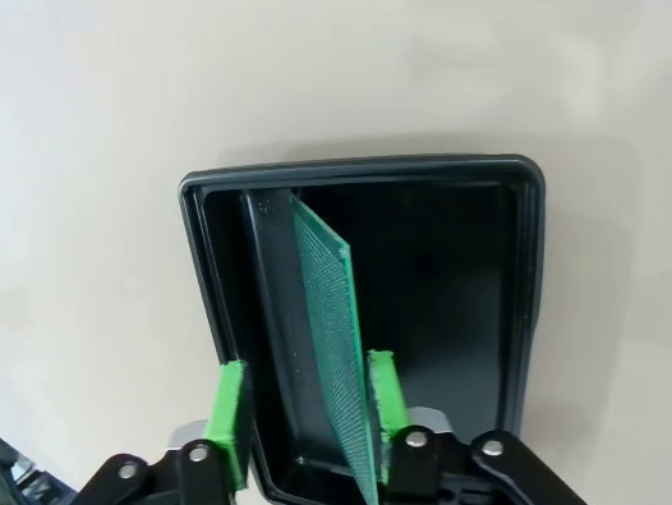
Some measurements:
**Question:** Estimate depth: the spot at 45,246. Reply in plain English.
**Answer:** 0.294 m.

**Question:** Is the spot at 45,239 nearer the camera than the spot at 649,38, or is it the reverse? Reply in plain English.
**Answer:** The spot at 649,38, it seems.

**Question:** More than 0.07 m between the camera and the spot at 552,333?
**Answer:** yep

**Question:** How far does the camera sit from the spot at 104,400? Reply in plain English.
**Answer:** The camera is 0.337 m from the spot at 104,400.

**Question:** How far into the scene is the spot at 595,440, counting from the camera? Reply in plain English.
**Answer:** Somewhere near 0.181 m.

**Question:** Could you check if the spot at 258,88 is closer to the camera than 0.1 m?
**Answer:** nope

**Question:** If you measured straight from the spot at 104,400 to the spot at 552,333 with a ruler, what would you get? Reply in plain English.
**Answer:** Close to 0.337 m.

